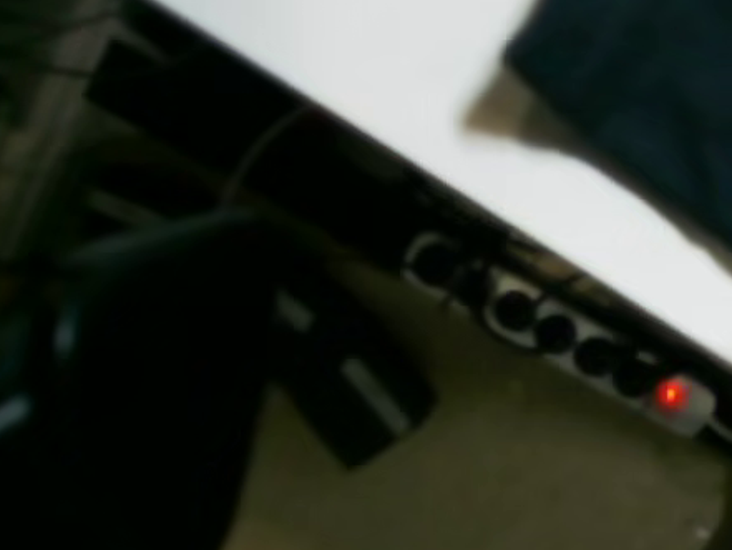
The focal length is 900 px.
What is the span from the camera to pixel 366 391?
2.907 feet

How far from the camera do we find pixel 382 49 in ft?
0.44

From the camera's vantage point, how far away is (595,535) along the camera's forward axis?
2.848 feet

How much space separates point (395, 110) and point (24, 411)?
76mm

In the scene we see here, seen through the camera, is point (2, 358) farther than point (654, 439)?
No

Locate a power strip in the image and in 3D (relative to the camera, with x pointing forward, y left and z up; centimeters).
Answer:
(580,344), at (78.3, -18.7, -6.1)

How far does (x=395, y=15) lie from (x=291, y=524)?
2.872ft

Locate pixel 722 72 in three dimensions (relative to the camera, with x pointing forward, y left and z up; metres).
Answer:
(0.120, -0.049, 0.029)

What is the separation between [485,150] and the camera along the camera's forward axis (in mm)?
132

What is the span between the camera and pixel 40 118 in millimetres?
915

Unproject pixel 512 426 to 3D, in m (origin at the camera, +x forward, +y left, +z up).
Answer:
(0.879, -0.142, -0.148)

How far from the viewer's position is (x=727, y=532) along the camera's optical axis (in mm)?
828

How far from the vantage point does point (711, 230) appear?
0.12 metres

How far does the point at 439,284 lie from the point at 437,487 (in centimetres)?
21.9

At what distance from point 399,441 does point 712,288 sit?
31.59 inches

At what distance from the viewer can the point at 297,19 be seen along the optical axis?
5.40 inches
